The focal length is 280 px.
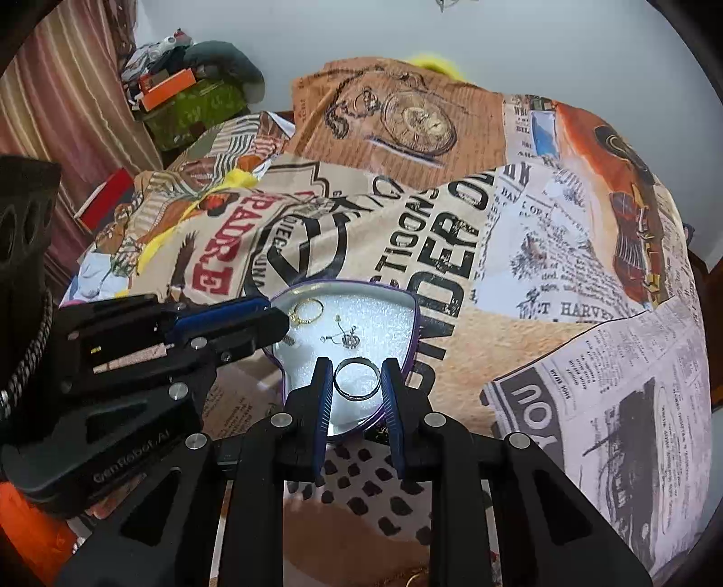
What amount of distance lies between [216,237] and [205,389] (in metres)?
0.189

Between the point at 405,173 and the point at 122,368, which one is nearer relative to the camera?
the point at 122,368

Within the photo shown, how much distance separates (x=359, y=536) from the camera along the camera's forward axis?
0.092 meters

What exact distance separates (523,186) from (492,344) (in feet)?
0.613

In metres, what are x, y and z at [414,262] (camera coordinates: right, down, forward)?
(0.046, -0.027, 0.206)

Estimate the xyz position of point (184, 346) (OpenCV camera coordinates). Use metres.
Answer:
(-0.069, 0.020, 0.099)

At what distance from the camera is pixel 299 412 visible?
83 mm

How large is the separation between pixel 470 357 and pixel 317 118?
1.320ft

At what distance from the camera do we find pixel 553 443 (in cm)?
9.7

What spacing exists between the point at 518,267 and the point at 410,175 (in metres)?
0.228

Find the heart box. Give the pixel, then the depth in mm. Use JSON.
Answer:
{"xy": [409, 312], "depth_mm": 161}

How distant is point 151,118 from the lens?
960 millimetres

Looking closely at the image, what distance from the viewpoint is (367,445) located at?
5.71 inches

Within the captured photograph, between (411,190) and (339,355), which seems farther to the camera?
(411,190)

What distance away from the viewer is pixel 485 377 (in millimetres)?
149

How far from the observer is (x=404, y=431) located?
0.076m

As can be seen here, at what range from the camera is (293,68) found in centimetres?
103.0

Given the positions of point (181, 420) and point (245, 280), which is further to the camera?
point (245, 280)

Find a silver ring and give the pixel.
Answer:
(357, 378)
